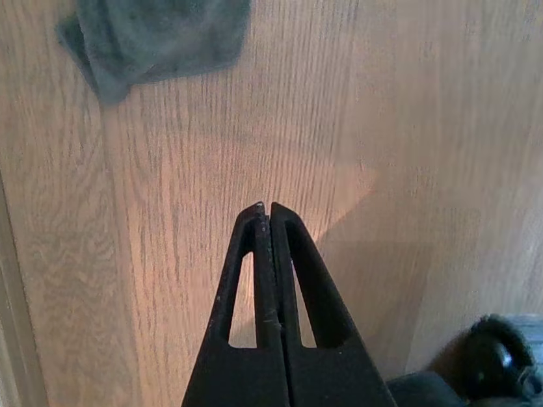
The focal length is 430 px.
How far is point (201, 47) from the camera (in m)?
0.411
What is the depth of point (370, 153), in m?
0.462
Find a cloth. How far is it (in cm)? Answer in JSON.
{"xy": [153, 39], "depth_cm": 38.9}
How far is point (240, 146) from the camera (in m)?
0.459
